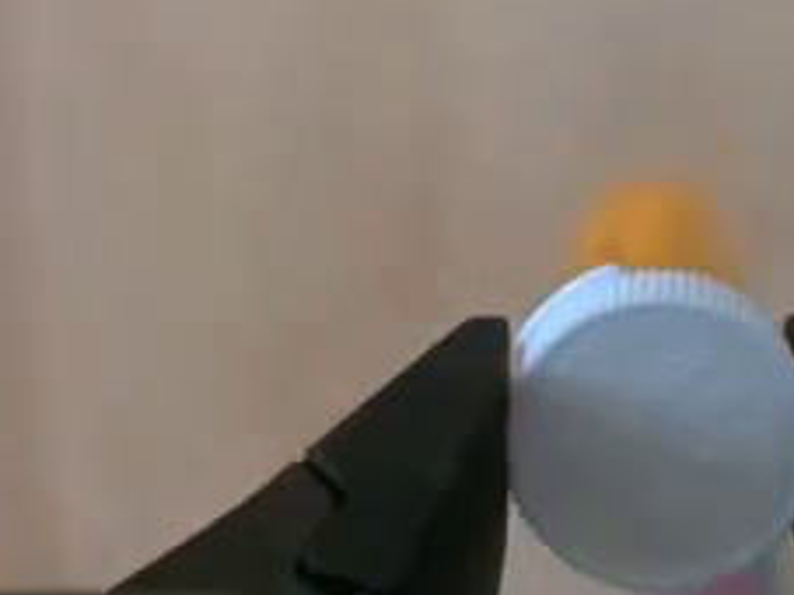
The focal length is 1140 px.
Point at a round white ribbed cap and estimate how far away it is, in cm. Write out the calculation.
Position in the image: (662, 400)
Opposite edges: (662, 271), (662, 589)
Span in pixels = 589 - 271 = 318 px
Physical span ≈ 2.6 cm
Depth = focal length · physical span / span in pixels = 1140 · 2.6 / 318 = 9.3 cm
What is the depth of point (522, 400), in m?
0.093
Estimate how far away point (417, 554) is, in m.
0.064
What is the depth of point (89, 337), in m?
0.204
